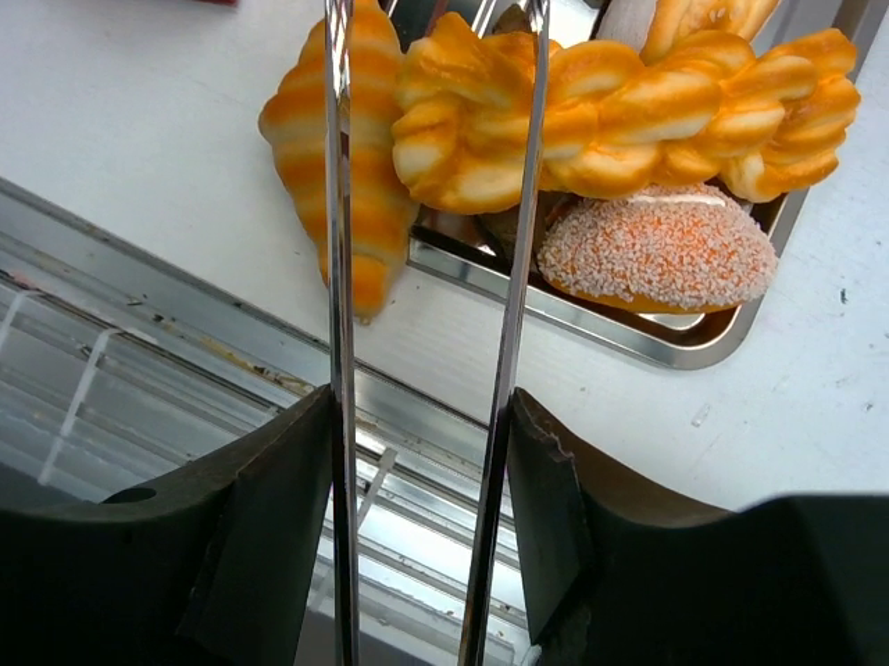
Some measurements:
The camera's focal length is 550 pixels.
Query: Someone behind the camera is looking at the croissant. Which way should they turn their head to see the pinkish sprinkled roll, right or left?
Result: right
Query: Is it untrue that the braided loaf is not left of the croissant?
Result: no
Query: When adding a border on one side to centre the silver tray near 653,347, which side gets the border, right or left?
Result: right
